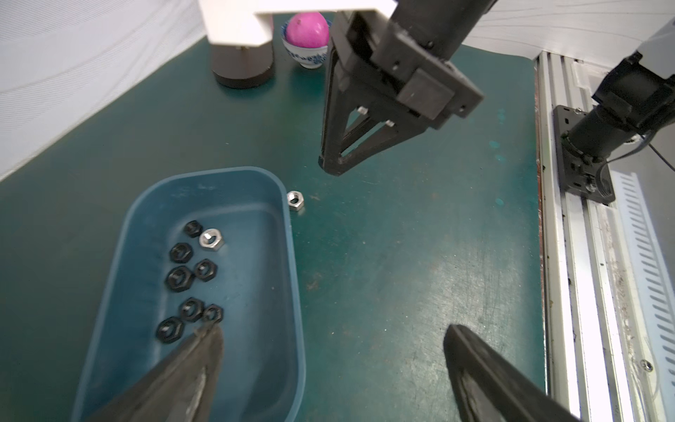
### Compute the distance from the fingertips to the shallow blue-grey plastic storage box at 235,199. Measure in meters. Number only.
0.251

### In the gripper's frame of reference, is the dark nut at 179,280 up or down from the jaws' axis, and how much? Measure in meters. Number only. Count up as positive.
-0.104

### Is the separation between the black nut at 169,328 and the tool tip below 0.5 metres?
yes

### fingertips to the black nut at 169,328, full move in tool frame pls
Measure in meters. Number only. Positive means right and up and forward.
-0.169, -0.129, 0.101

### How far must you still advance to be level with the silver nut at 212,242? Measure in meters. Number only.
0.178

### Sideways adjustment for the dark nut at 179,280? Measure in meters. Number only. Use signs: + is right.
-0.174

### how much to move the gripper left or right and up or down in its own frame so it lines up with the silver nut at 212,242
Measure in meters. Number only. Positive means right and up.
-0.150, -0.082

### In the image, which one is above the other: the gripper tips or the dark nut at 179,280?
the dark nut at 179,280

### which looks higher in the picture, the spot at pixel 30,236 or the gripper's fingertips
the spot at pixel 30,236

